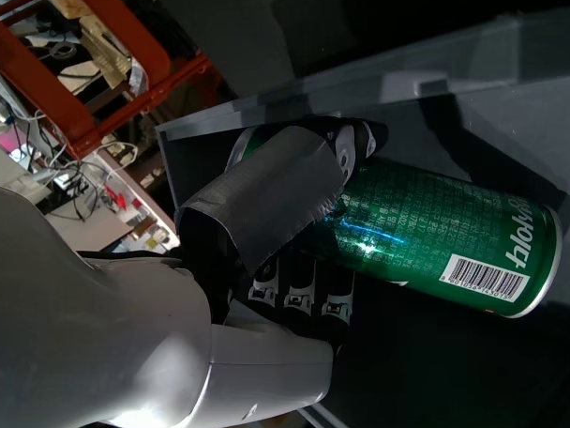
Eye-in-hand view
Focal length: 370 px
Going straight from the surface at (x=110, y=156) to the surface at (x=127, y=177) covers 0.3 feet.
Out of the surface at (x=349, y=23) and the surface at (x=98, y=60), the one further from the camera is the surface at (x=98, y=60).
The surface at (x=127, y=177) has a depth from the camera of 4.1 feet.
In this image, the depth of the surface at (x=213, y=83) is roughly 5.6 feet.
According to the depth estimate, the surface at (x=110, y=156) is 4.1 feet from the camera.
